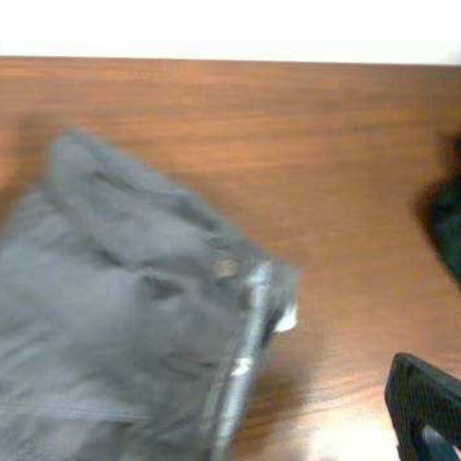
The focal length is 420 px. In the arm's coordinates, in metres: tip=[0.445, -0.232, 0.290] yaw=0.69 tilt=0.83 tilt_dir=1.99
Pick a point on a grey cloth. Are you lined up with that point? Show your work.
Grey cloth: pixel (121, 305)
Going straight down, the gripper lands at: (93, 376)
Gap right in the image: about 0.019 m
Gap up in the image: about 0.057 m
Image right, in the arm's axes = (cos(yaw), sin(yaw)) = (cos(0.69), sin(0.69)) = (0.771, 0.637)
Image up, in the arm's axes = (-sin(yaw), cos(yaw)) = (-0.637, 0.771)
Move = gap right * image right + gap up * image up = 0.019 * (0.771, 0.637) + 0.057 * (-0.637, 0.771) = (-0.022, 0.056) m
Goal = tip + move = (0.445, -0.232) + (-0.022, 0.056) = (0.423, -0.176) m
Distance to move = sqrt((-0.022)^2 + 0.056^2) = 0.060 m
Lined up (within 0.02 m)? 0.060 >= 0.02, so no
